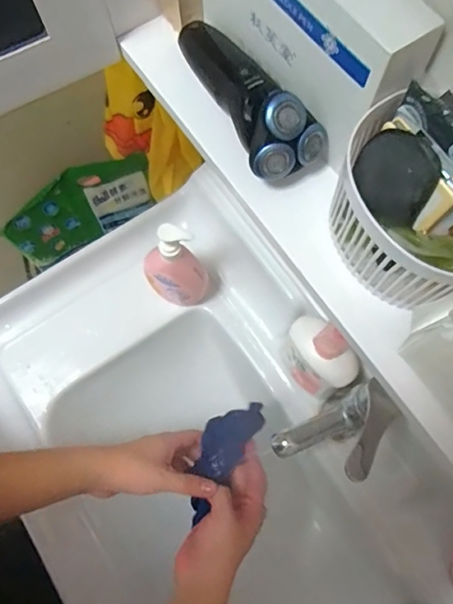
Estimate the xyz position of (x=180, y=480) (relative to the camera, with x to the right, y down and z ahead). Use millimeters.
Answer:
(-50, 191, 514)

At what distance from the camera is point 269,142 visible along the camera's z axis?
31.9 centimetres

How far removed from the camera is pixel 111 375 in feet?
2.295

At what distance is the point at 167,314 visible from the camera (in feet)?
2.391

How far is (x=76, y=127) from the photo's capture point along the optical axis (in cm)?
85.6

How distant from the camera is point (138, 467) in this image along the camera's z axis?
510mm

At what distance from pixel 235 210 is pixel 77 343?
305 mm

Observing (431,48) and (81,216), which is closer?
(431,48)

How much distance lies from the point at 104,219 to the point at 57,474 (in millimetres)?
455

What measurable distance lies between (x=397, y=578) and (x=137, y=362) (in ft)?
1.481

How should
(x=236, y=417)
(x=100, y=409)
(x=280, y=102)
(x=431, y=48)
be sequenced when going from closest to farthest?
(x=431, y=48) < (x=280, y=102) < (x=236, y=417) < (x=100, y=409)

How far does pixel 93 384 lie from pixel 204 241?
0.883 feet

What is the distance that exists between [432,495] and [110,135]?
2.272ft

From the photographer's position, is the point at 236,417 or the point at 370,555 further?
the point at 370,555

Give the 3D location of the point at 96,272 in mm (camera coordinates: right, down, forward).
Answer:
(-193, -44, 698)

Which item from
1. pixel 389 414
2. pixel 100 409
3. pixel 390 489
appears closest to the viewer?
pixel 389 414

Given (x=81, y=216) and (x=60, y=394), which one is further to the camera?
(x=81, y=216)

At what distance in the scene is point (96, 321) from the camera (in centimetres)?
70.9

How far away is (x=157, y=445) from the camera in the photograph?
53.6 cm

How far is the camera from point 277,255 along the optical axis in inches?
26.24

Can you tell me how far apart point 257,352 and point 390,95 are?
452 mm

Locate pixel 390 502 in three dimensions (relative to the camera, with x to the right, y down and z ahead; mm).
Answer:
(217, 266, 642)

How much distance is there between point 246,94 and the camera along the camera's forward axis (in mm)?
332
